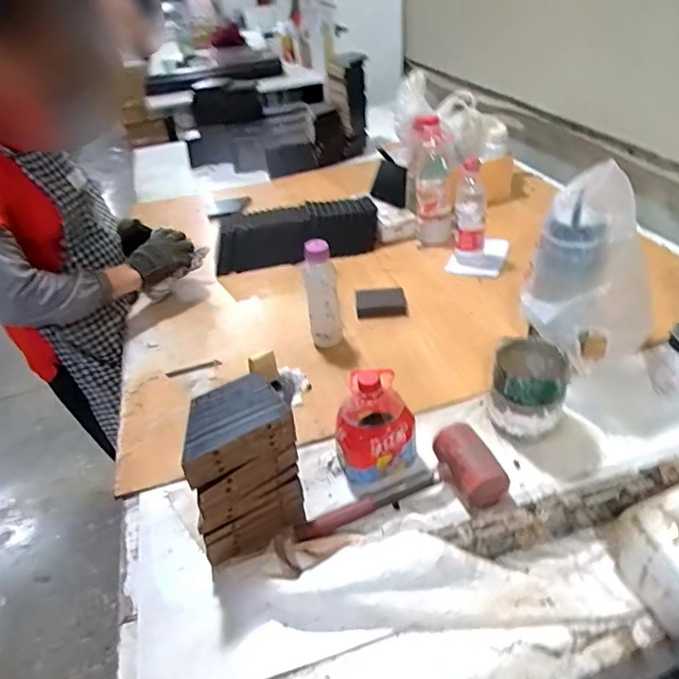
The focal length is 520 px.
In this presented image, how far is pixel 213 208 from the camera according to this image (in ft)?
4.908

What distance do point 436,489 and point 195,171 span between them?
1438 mm

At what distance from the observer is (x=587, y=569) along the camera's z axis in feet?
1.941

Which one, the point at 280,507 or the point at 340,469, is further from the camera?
the point at 340,469

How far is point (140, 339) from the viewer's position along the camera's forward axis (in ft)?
3.389

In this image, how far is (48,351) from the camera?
1.037 meters

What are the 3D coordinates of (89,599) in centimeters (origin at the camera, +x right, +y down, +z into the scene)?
(-70.9, 73.7, 146.3)

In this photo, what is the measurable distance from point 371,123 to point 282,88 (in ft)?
2.976

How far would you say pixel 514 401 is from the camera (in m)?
0.706

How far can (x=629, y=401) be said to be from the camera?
78.2 cm

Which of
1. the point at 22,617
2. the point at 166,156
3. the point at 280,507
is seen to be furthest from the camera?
the point at 166,156

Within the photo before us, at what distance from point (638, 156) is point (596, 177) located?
0.637 m

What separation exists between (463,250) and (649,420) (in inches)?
20.70

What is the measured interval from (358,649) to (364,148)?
5.146ft

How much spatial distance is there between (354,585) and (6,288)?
28.34 inches

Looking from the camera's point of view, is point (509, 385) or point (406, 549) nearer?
point (406, 549)

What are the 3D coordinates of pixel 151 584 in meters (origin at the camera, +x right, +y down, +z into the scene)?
(-0.228, 0.299, 0.626)

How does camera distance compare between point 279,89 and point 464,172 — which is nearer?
point 464,172

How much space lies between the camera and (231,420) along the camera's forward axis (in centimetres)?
59.0

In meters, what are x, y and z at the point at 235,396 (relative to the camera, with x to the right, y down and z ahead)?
(-0.123, 0.068, 0.617)

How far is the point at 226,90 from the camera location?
1754 mm

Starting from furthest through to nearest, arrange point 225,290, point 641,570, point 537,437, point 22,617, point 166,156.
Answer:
point 166,156, point 22,617, point 225,290, point 537,437, point 641,570

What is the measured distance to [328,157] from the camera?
68.80 inches
